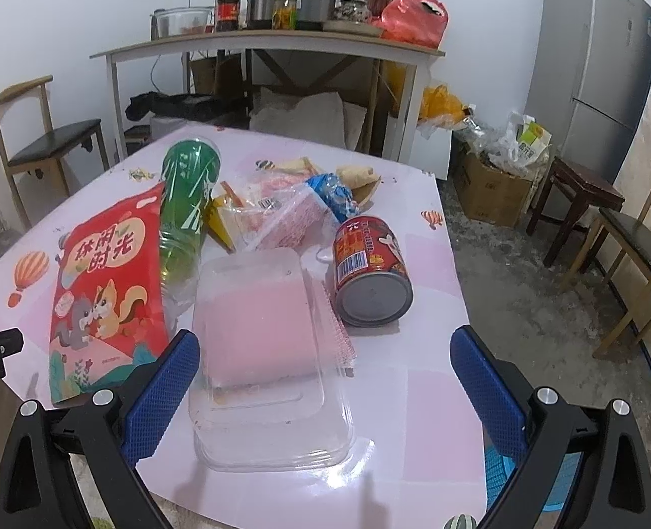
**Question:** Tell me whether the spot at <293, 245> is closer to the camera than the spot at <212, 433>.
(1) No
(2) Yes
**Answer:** 1

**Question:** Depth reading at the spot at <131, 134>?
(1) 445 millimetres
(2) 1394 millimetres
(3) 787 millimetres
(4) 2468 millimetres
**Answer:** 2

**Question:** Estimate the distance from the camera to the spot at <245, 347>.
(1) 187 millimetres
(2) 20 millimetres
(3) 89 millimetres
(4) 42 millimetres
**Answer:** 1

